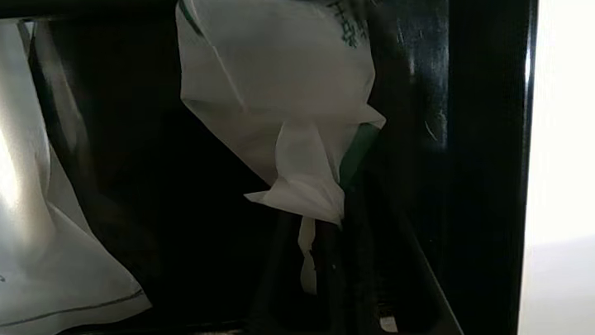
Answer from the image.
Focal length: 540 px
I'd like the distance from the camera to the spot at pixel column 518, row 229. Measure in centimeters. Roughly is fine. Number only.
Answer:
12
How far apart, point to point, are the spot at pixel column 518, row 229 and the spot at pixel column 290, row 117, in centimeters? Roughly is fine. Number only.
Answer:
6
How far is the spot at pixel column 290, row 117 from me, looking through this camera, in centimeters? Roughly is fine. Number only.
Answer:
11
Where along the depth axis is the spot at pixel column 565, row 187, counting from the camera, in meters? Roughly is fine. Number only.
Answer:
0.30
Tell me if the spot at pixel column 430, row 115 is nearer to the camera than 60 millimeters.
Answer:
no
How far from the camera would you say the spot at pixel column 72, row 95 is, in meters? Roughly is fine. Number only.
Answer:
0.14
